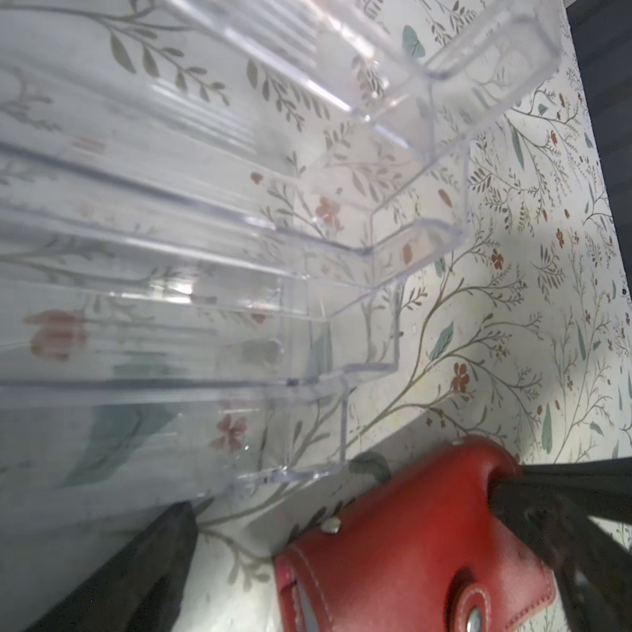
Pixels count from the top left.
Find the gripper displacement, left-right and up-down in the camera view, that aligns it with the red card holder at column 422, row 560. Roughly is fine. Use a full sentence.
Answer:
Centering the claw on the red card holder at column 422, row 560 means moving it 1 inch to the right and 1 inch down.
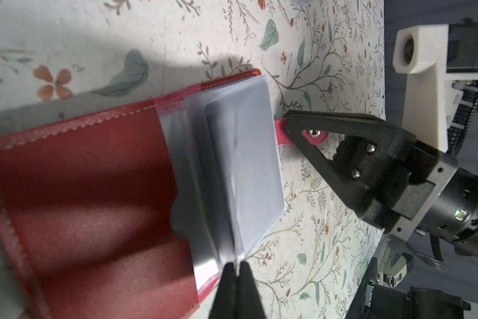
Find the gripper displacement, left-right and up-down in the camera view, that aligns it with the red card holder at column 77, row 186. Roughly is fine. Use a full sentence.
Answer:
Centering the claw on the red card holder at column 77, row 186 means moving it 2 inches to the left and 1 inch up.
